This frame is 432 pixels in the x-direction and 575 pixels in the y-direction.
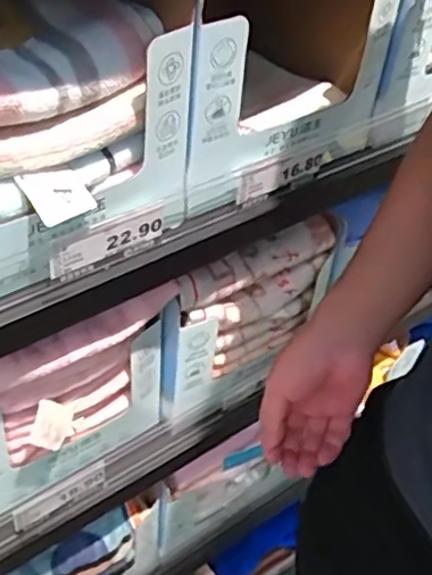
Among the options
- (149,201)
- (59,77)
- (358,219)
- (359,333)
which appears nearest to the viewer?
(59,77)

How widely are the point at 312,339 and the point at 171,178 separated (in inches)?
8.55

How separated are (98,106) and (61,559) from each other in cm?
51.9

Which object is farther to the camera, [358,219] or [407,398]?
[358,219]

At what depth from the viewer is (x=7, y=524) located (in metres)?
0.590

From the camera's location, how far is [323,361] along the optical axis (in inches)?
23.66

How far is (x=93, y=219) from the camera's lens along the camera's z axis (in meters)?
0.436

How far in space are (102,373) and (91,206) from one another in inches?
7.86

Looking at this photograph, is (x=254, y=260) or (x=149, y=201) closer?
(x=149, y=201)

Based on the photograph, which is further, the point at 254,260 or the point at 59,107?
the point at 254,260

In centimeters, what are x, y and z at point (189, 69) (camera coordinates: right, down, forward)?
(-1.6, -13.9, 41.5)

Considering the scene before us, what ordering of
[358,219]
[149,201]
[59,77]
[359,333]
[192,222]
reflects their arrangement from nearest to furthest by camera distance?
[59,77], [149,201], [192,222], [359,333], [358,219]

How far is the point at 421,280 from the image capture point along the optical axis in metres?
0.566

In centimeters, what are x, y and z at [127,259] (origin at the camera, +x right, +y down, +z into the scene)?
(-6.3, -2.0, 47.3)

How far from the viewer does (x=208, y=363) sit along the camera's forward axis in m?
0.647

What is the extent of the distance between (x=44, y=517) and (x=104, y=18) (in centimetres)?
43.8

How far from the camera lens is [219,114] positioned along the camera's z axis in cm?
45.8

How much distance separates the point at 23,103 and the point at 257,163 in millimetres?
206

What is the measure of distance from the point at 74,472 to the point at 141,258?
0.262 meters

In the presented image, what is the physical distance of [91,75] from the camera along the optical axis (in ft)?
1.287

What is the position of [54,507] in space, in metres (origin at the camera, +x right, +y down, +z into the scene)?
(-0.148, 0.197, 0.620)

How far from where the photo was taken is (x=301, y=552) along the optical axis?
76.8 cm

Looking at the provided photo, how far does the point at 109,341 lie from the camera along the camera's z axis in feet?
1.717
